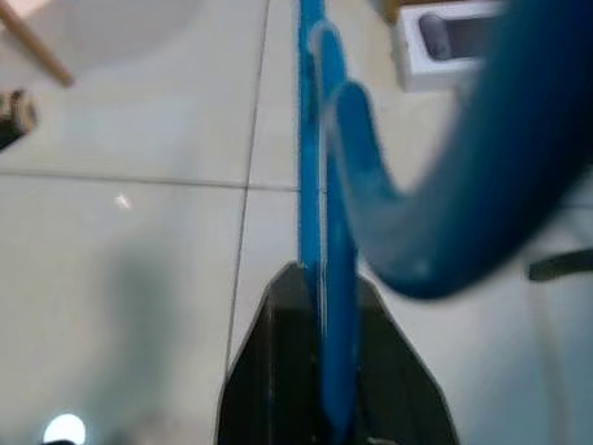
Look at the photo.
Question: how far away is the surface at (581,75) from the surface at (108,142)
A. 38.7 centimeters B. 82.3 centimeters
Answer: B. 82.3 centimeters

Question: Measure the straight-line distance from the surface at (515,47) to the surface at (269,130).
A. 130.4 centimeters B. 75.5 centimeters C. 43.7 centimeters
Answer: B. 75.5 centimeters

Question: What's the depth of the surface at (108,142) in this frame?
A. 41.7 centimeters B. 158.0 centimeters C. 81.2 centimeters D. 307.4 centimeters
Answer: C. 81.2 centimeters

Question: The surface at (103,218) to the surface at (242,284), how far?
A. 35.5 centimeters B. 15.7 centimeters C. 23.6 centimeters
Answer: C. 23.6 centimeters

Question: What's the camera depth reading for the surface at (242,284)?
A. 74.3 centimeters B. 30.1 centimeters C. 47.3 centimeters
Answer: A. 74.3 centimeters

